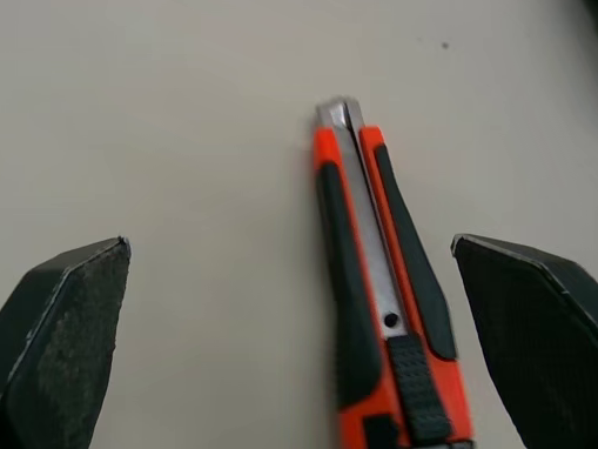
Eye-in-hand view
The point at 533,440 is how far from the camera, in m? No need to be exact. 0.07 m
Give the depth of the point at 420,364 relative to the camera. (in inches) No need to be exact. 5 in
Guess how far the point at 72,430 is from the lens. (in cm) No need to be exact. 7 cm
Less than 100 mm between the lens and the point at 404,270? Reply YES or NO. NO
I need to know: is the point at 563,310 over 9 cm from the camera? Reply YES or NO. NO
